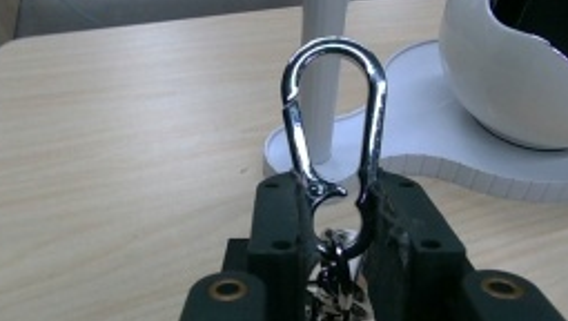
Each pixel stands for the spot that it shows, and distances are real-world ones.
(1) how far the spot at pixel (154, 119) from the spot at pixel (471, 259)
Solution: About 21.5 cm.
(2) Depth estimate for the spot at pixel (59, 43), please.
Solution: About 40.2 cm.
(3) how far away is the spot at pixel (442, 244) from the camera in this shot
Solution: About 7.7 cm.
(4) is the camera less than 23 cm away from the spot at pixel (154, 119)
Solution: No.
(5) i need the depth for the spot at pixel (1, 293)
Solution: About 22.5 cm.
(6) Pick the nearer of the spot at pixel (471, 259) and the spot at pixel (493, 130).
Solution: The spot at pixel (471, 259).
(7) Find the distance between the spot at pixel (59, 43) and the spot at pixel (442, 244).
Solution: About 40.1 cm.
